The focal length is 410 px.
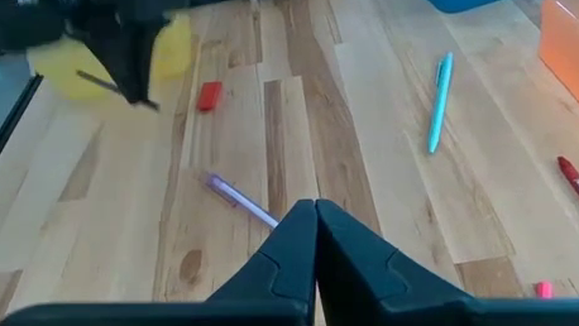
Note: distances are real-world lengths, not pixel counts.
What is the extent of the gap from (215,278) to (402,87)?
26.4cm

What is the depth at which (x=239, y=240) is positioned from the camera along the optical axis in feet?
1.11

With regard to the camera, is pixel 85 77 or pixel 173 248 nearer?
pixel 173 248

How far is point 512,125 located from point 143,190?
34.6 centimetres

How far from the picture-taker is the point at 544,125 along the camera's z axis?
36.3 cm

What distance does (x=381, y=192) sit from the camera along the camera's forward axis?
1.133 feet

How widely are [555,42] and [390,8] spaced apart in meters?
0.21

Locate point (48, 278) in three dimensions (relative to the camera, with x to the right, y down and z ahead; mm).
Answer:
(-203, 97, 343)

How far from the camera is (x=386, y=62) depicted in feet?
1.50

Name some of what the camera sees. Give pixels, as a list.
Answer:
- pencil [101,80]

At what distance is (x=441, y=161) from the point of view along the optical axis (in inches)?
14.05

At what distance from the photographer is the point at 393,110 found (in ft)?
1.34

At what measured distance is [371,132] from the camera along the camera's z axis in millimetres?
393

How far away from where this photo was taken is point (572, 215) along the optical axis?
12.01 inches

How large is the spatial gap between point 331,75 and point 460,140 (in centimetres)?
16.0

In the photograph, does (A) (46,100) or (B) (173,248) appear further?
(A) (46,100)

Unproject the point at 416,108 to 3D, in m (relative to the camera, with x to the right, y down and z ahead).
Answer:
(0.124, -0.054, 0.403)

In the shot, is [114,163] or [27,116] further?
[27,116]
